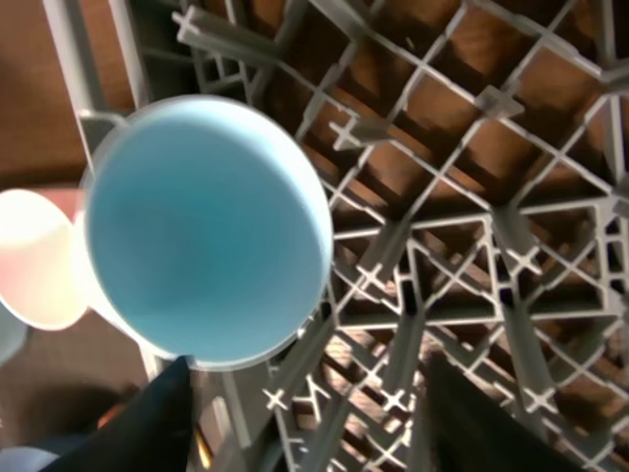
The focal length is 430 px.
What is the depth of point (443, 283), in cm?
22.7
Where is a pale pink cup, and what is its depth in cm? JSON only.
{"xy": [26, 234], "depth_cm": 24.4}
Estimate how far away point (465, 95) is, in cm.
20.2
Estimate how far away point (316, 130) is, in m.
0.24
